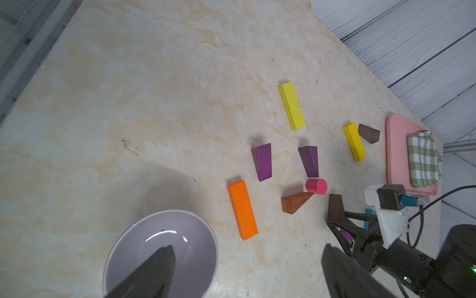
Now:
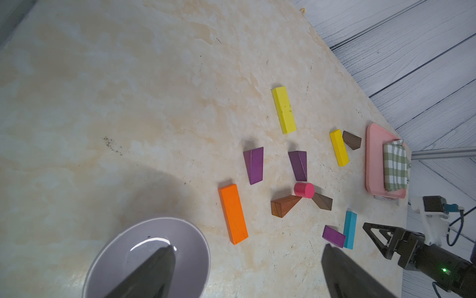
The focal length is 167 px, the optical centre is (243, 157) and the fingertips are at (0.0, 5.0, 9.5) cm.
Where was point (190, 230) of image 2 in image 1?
[199, 224]
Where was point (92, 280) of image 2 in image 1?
[110, 269]
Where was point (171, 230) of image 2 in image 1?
[181, 223]
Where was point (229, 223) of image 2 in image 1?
[238, 219]
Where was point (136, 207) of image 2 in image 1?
[151, 203]
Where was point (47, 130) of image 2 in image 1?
[75, 135]
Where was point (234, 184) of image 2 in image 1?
[242, 180]
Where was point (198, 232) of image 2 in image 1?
[205, 225]
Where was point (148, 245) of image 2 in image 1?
[162, 237]
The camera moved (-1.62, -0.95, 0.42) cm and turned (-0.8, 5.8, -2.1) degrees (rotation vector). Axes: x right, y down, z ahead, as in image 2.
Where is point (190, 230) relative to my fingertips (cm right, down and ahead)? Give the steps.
Match in image 1: (199, 224)
Lens distortion: small
Without the rotation = (199, 224) rotated by (0.8, -5.8, 2.1) degrees = (178, 221)
Disparity in x = 178 - 190 = -12 px
Pixels from centre = 178 - 243 = -65 px
Depth = (focal length * move right - pixels from centre * move ahead) / disparity = (167 * (-1.62) - (-65) * 0.42) / (-12) = (-270.54 - (-27.3)) / (-12) = -243.24 / (-12) = 20.3 cm
Right of the camera ≈ -6.5 cm
Down from the camera ≈ 8.3 cm
Offset = (right, down, depth) - fingertips = (-6.5, 8.3, 20.3) - (0.0, 5.0, 9.5) = (-6.5, 3.3, 10.8) cm
Would closing now pinch that exact spot? no
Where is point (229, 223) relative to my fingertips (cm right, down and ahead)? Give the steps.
Match in image 1: (238, 219)
Lens distortion: small
Without the rotation = (238, 219) rotated by (0.8, -5.8, 2.1) degrees = (219, 216)
Disparity in x = 219 - 229 = -10 px
Pixels from centre = 219 - 243 = -24 px
Depth = (focal length * move right - pixels from centre * move ahead) / disparity = (167 * (-1.62) - (-24) * 0.42) / (-10) = (-270.54 - (-10.08)) / (-10) = -260.46 / (-10) = 26.0 cm
Right of the camera ≈ -2.3 cm
Down from the camera ≈ 9.6 cm
Offset = (right, down, depth) - fingertips = (-2.3, 9.6, 26.0) - (0.0, 5.0, 9.5) = (-2.3, 4.6, 16.5) cm
Would closing now pinch that exact spot? no
